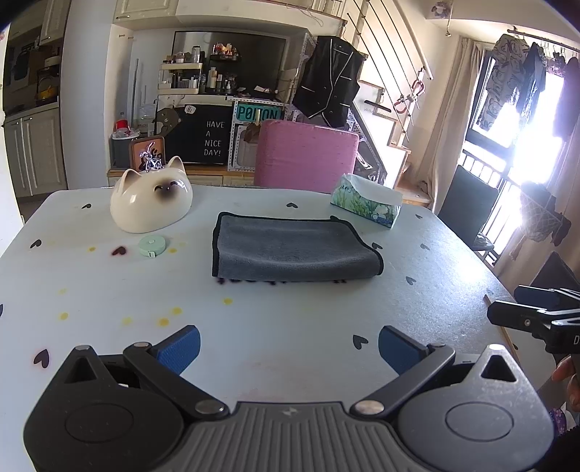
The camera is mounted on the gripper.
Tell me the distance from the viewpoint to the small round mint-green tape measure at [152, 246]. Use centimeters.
41.4
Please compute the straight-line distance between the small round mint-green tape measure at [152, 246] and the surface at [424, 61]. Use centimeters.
246.1
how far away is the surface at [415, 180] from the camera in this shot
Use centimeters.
284.6
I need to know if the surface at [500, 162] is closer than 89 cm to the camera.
No
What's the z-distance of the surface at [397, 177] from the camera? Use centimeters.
234.7
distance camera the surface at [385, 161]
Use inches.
86.6
